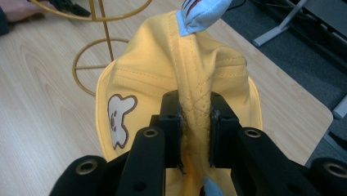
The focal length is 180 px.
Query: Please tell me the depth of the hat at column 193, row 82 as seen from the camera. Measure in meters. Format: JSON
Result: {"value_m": 0.09}
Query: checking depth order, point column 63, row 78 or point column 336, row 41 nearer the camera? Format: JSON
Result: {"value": "point column 63, row 78"}
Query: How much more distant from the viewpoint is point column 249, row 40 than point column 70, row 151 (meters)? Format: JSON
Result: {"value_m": 1.16}
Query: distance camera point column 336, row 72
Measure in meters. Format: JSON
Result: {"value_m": 1.44}
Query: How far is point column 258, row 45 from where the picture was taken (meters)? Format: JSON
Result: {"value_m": 1.40}
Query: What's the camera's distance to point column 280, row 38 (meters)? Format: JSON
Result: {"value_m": 1.53}
